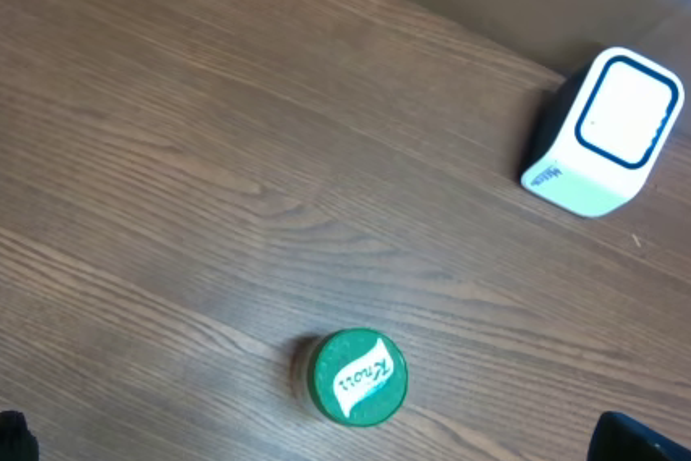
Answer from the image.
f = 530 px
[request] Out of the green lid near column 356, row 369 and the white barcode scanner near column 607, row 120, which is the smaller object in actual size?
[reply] the green lid
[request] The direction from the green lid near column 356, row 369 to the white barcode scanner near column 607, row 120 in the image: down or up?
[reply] up
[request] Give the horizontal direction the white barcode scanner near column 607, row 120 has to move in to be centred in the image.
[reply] left
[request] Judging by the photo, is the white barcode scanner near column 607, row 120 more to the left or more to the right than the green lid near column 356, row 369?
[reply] right
